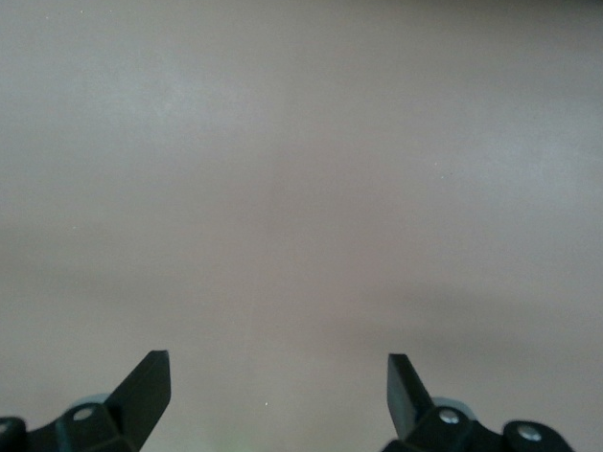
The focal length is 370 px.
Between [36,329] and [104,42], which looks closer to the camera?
[104,42]

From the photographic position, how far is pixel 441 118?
0.565 m

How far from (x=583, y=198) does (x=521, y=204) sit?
0.097 meters

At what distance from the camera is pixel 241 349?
62.6 cm

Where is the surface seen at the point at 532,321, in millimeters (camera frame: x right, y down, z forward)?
(380, 157, 600)

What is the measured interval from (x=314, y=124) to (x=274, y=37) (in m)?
0.141

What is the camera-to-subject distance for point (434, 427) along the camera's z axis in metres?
0.100

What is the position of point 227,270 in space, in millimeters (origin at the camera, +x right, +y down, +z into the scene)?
(-121, 73, 609)

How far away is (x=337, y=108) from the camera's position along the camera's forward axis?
569mm

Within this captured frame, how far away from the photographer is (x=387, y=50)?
554mm

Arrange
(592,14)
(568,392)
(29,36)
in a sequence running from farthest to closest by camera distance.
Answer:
(568,392) → (29,36) → (592,14)

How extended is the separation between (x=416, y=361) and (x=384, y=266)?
0.566 ft

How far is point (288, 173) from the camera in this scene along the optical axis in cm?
58.5

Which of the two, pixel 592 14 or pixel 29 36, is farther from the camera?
pixel 29 36

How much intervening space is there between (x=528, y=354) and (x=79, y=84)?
0.847 m

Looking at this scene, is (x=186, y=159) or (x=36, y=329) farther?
(x=36, y=329)

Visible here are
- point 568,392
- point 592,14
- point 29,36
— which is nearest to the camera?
point 592,14

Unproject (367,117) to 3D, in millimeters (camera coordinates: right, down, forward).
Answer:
(102, -168, 569)

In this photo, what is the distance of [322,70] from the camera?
56.2cm

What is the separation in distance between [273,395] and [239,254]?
0.834 ft

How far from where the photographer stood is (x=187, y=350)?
0.630m

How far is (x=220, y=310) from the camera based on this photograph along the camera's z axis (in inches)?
24.35

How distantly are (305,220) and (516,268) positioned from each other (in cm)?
34.9
